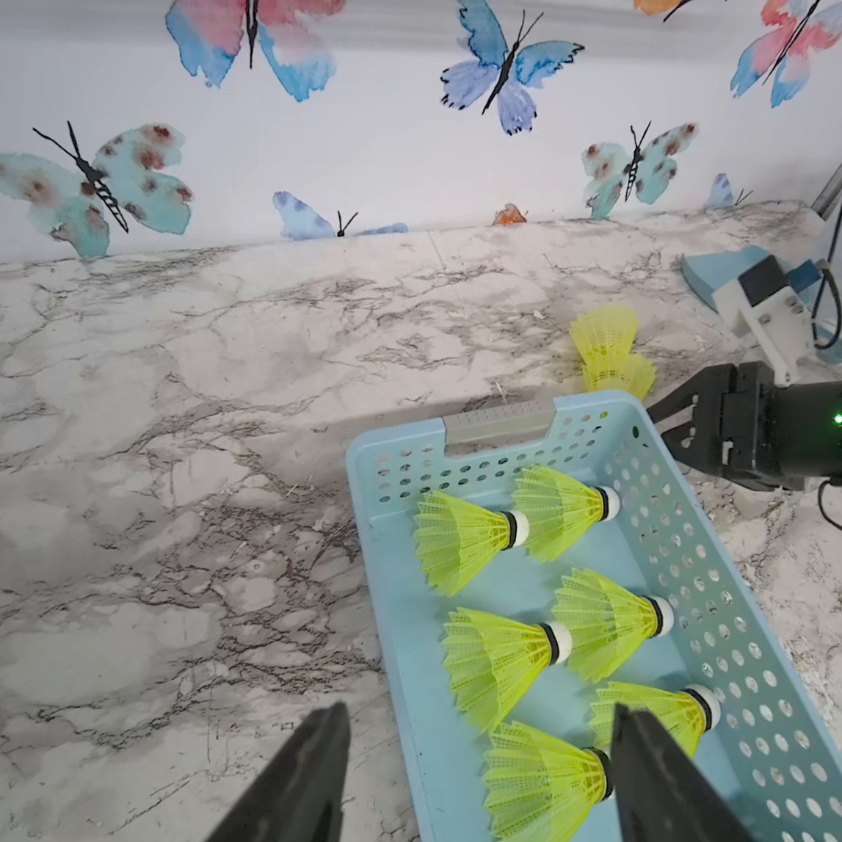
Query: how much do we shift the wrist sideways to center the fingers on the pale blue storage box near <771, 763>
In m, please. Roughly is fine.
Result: right: 0.17
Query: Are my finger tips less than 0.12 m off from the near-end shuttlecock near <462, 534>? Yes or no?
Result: No.
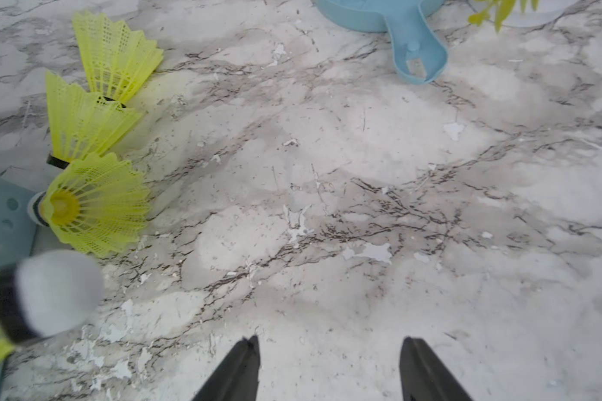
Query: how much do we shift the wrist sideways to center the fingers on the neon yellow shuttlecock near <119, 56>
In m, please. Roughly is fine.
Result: left: 0.16
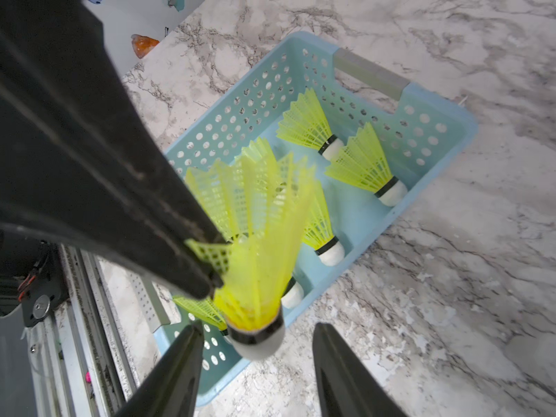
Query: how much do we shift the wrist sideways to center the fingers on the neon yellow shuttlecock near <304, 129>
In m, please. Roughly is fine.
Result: right: 0.06
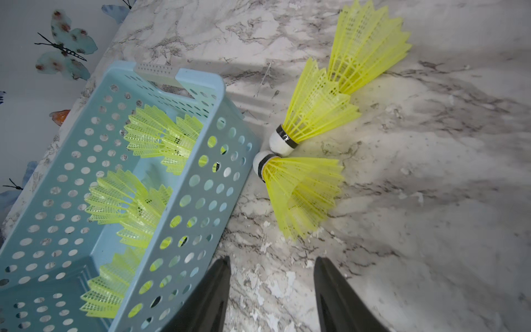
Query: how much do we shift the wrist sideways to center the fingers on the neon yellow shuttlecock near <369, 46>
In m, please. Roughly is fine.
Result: right: 0.08
